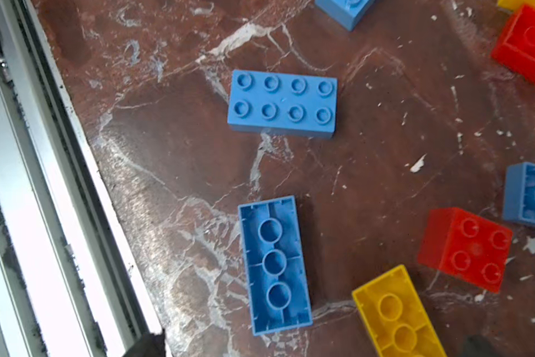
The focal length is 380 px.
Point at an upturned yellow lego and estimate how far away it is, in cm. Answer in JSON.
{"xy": [403, 340], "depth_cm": 20.2}
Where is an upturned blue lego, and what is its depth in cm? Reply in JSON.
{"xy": [274, 264], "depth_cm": 21.1}
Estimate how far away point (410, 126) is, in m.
0.245
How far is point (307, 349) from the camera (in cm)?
21.7
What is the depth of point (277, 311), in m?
0.209
